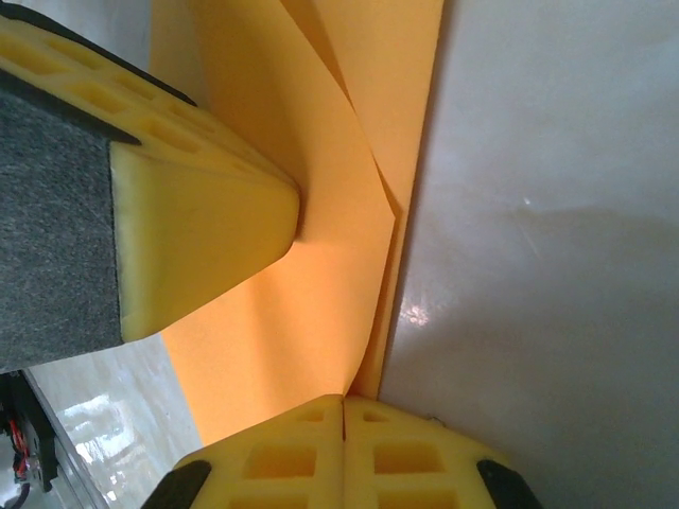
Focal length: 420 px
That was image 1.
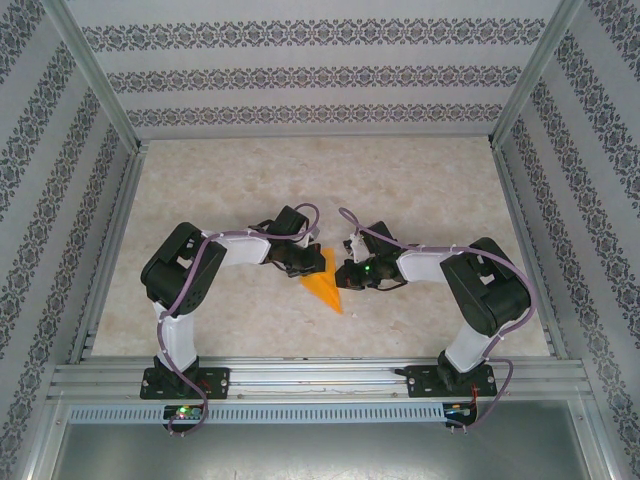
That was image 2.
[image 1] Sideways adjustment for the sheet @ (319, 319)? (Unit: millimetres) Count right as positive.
-5

